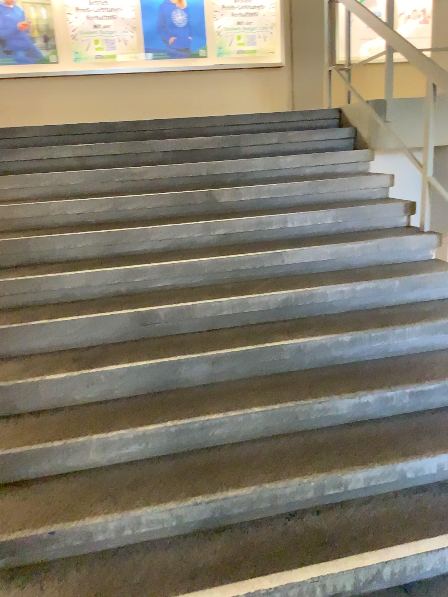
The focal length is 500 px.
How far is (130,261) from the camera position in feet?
9.24

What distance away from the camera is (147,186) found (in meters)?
3.33

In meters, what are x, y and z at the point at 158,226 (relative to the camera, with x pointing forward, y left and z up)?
(3.06, 0.40, 0.40)

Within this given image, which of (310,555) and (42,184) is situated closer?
(310,555)

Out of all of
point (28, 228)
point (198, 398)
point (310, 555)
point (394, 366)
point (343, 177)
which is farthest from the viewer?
point (343, 177)

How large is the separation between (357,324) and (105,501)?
1456mm

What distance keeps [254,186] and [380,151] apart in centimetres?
110

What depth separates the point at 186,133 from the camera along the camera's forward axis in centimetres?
384

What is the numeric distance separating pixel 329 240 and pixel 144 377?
148 centimetres

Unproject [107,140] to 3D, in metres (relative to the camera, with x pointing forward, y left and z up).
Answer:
(3.72, 0.87, 1.14)

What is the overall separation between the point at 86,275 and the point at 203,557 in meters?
1.55

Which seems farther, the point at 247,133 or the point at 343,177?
the point at 247,133

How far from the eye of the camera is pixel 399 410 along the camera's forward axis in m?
2.25

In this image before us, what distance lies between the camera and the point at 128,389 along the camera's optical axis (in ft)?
7.36

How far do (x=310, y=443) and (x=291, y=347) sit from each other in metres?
0.48

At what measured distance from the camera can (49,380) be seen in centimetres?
217

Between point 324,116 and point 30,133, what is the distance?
232cm

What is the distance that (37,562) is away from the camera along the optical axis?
181cm

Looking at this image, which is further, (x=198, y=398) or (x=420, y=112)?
(x=420, y=112)

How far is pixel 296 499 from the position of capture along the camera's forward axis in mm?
1927

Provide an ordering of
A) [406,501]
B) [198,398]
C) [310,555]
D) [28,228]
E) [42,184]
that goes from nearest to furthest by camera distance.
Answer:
[310,555]
[406,501]
[198,398]
[28,228]
[42,184]

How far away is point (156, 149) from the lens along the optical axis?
365cm

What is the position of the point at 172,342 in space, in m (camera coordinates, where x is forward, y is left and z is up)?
(2.42, 0.25, -0.25)
